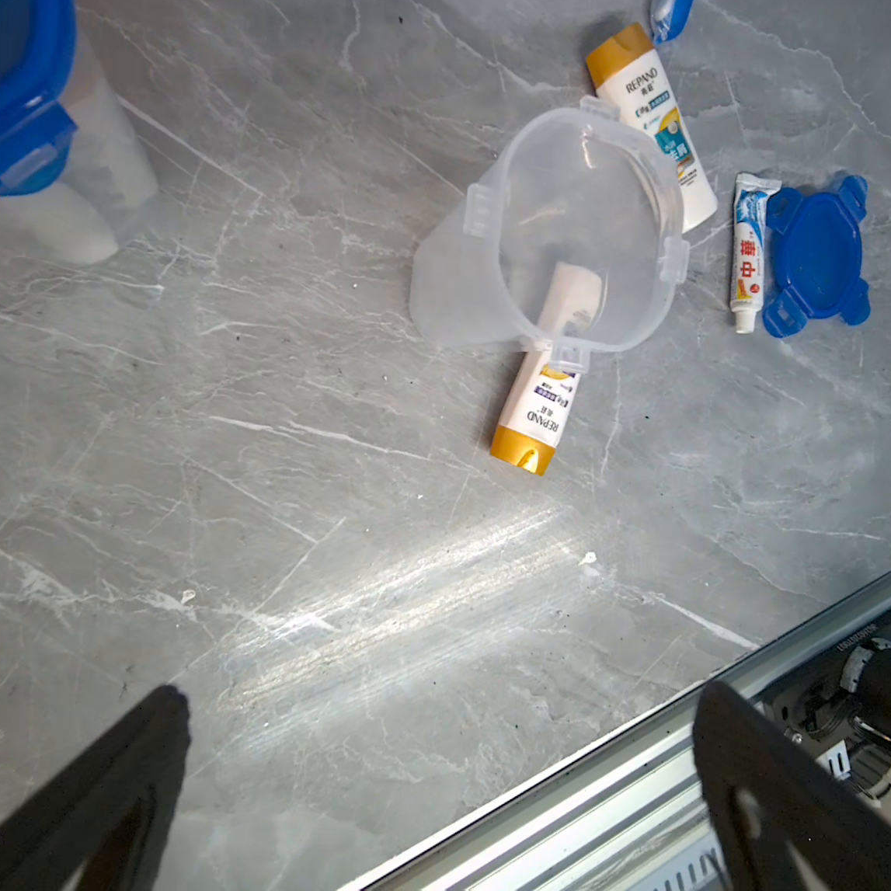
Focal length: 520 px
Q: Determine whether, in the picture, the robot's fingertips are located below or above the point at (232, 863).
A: above
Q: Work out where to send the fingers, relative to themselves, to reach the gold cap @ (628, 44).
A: right by 11.2 cm, up by 13.4 cm, forward by 31.2 cm
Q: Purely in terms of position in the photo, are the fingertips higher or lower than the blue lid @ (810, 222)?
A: lower
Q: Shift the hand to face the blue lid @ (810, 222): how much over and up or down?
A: right by 26.7 cm, up by 3.5 cm
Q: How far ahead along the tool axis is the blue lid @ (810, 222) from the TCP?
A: 33.5 cm
